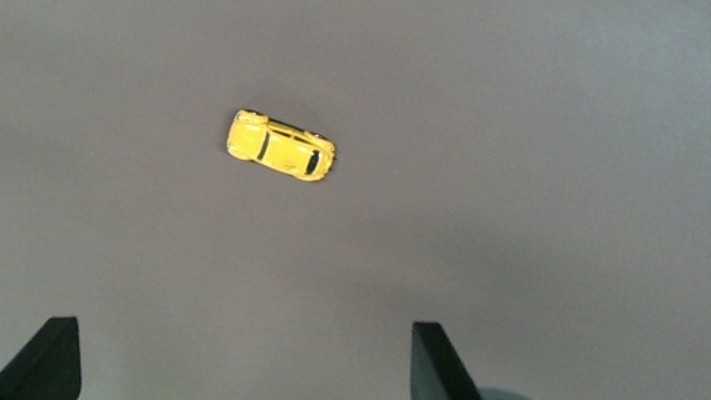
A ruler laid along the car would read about 4.2 in.
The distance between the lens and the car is 21.5 in.
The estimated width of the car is 1.8 in.
